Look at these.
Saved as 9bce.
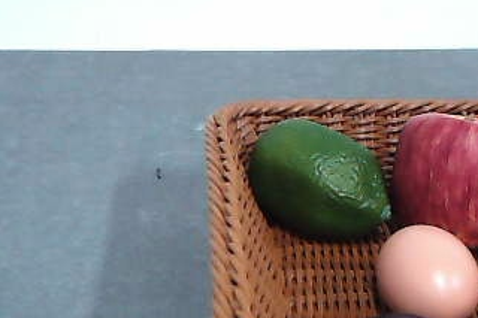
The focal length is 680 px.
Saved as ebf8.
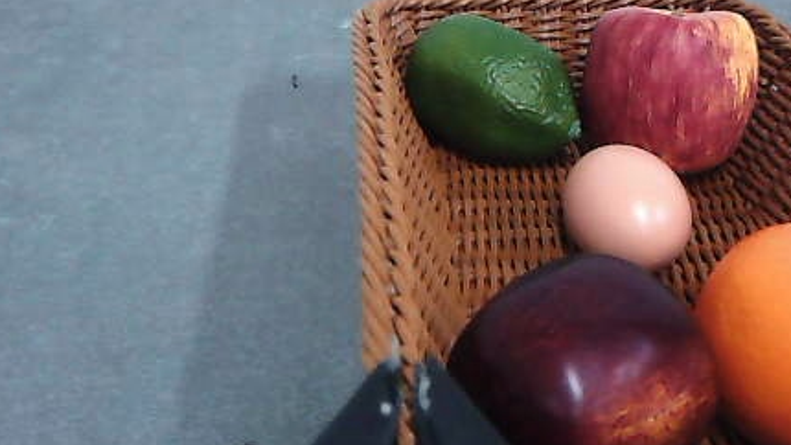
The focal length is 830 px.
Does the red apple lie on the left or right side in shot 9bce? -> right
